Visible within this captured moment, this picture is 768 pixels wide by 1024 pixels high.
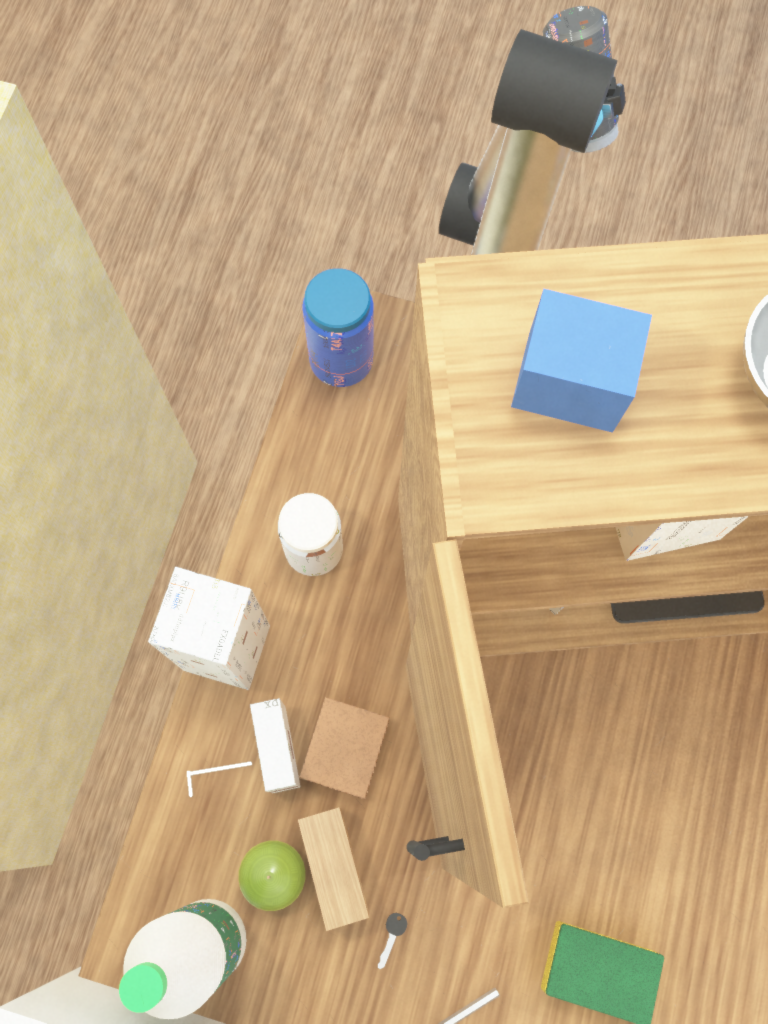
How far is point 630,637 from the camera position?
108.6cm

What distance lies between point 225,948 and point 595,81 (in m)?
0.755

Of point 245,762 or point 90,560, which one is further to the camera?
point 90,560

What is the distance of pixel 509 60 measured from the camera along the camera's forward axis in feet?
2.642

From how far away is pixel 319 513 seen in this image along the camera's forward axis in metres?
1.018

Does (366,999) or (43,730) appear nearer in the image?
(366,999)

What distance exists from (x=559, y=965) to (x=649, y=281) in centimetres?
64.9

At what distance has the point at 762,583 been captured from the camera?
0.852m

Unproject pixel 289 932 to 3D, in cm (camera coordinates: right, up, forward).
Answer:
(-9.1, -40.6, 101.0)

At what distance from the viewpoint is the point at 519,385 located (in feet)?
1.959

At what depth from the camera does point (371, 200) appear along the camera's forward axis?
90.87 inches

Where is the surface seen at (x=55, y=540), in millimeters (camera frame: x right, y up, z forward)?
(-465, -40, 1481)

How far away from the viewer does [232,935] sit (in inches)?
36.43

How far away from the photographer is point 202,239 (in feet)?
7.466

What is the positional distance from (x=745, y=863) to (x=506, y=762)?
252mm

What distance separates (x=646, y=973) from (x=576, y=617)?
0.343 metres

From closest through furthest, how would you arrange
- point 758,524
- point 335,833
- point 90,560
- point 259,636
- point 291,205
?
point 758,524 < point 335,833 < point 259,636 < point 90,560 < point 291,205
